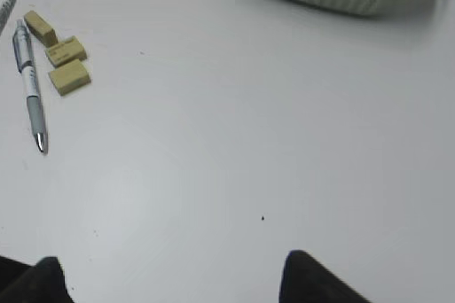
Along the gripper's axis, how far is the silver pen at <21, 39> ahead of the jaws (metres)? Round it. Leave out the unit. 0.33
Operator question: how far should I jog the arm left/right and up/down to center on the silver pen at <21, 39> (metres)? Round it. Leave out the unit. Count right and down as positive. -0.14, -0.04
